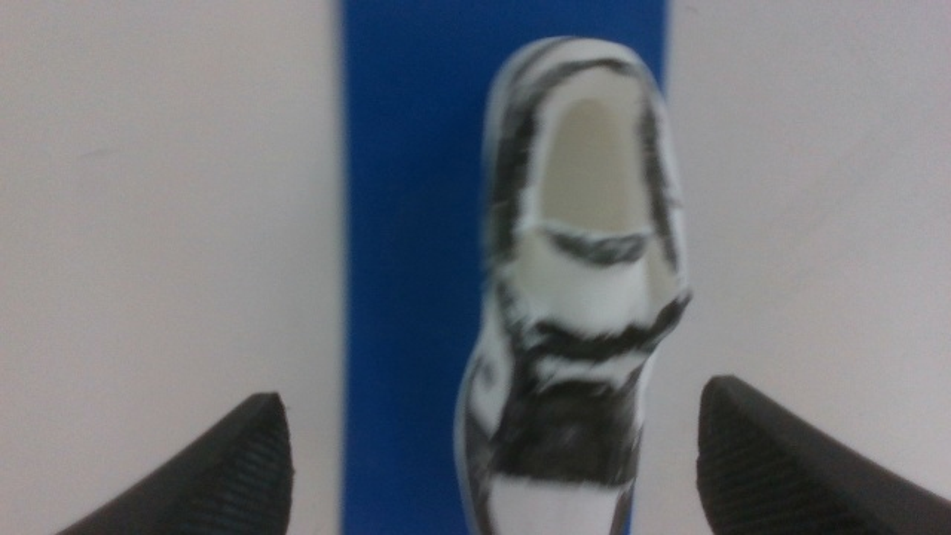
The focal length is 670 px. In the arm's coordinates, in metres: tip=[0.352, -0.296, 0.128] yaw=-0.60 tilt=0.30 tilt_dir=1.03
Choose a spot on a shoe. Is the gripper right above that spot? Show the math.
Shoe: pixel (578, 311)
Where the gripper would land: (496, 388)
Error right in the picture ≈ 0.019 m
Error up in the picture ≈ 0.019 m
Picture right, in the arm's axes = (cos(yaw), sin(yaw)) = (cos(-0.60), sin(-0.60)) = (0.825, -0.565)
Picture up, in the arm's axes = (-sin(yaw), cos(yaw)) = (0.565, 0.825)
Move = error right × picture right + error up × picture up = 0.019 × (0.825, -0.565) + 0.019 × (0.565, 0.825) = (0.026, 0.005) m
Target = tip + move = (0.352, -0.296) + (0.026, 0.005) = (0.378, -0.291) m
Distance to move = √(0.026² + 0.005²) = 0.026 m
Lined up (within 0.02 m)? 0.026 ≥ 0.02, so no
